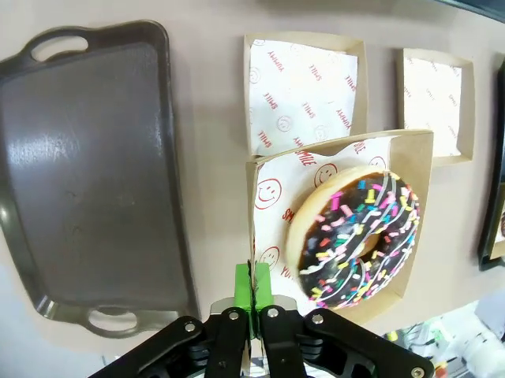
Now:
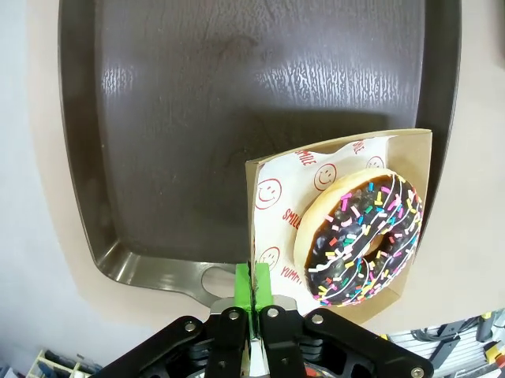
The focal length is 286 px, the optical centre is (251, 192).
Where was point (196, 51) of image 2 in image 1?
[51, 200]
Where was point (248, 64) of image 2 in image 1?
[74, 206]
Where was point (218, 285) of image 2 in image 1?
[94, 321]
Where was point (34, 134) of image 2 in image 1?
out of view
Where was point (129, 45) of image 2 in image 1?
[24, 196]
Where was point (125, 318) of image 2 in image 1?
[60, 345]
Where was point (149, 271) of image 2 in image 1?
[60, 313]
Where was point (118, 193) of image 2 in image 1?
[37, 270]
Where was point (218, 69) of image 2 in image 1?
[62, 209]
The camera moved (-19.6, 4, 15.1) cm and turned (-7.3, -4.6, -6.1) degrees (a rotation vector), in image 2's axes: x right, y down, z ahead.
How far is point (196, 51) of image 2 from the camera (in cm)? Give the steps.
Match in image 1: (51, 200)
Lens distortion: too large to triangulate
Estimated depth ≈ 17.8 cm
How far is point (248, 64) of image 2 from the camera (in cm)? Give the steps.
Match in image 1: (74, 206)
Lens distortion: too large to triangulate
Estimated depth ≈ 18.1 cm
